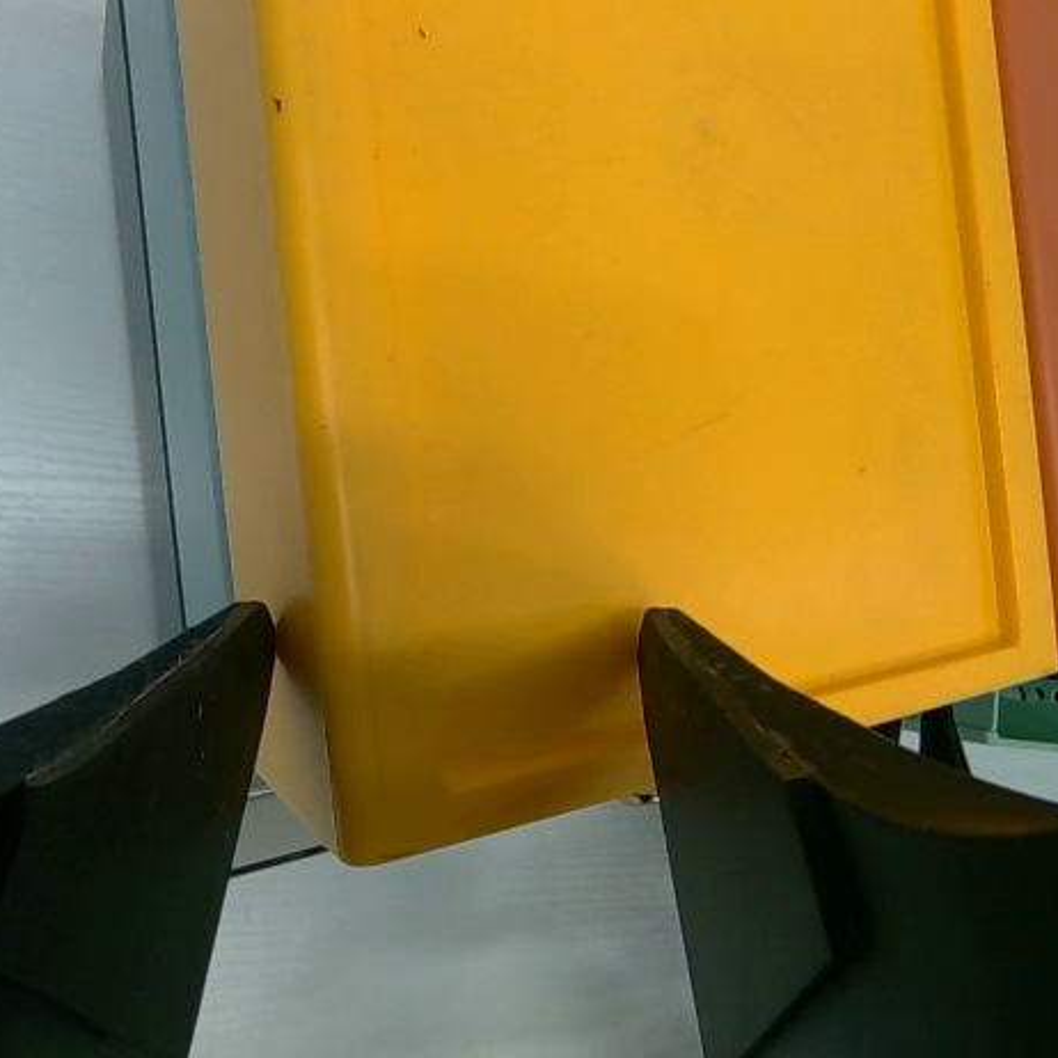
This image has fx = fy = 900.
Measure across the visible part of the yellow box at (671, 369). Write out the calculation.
Actual size ≈ 15.9 cm
Opposite edges: (217, 416), (1022, 333)
Size in the image = √((1022 − 217)² + (416 − 333)²) = 809 px
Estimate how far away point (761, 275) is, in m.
0.159
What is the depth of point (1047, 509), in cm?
18.7
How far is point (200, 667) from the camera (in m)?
0.115
